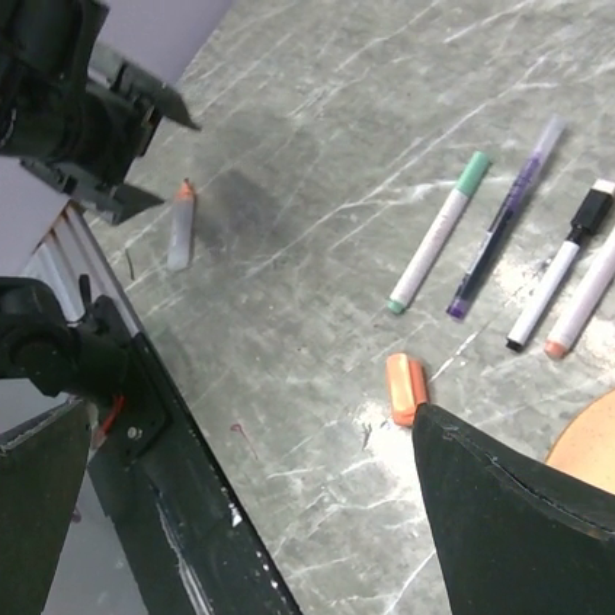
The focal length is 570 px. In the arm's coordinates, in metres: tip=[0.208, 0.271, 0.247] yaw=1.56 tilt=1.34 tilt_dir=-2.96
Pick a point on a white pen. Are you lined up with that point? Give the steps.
White pen: pixel (452, 210)
Where the gripper would land if lowered straight down: (523, 507)
Offset right in the image ≈ -0.011 m
Offset up in the image ≈ 0.198 m
Image right, in the arm's axes = (cos(yaw), sin(yaw)) = (cos(1.56), sin(1.56)) = (0.011, 1.000)
Image up, in the arm's axes = (-sin(yaw), cos(yaw)) = (-1.000, 0.011)
Move = offset right × image right + offset up × image up = -0.011 × (0.011, 1.000) + 0.198 × (-1.000, 0.011) = (-0.198, -0.009) m
New position = tip + move = (0.208, 0.271) + (-0.198, -0.009) = (0.010, 0.262) m
Length of the move = √((-0.198)² + (-0.009)²) = 0.198 m
Lined up (within 0.02 m)? 0.198 ≥ 0.02, so no
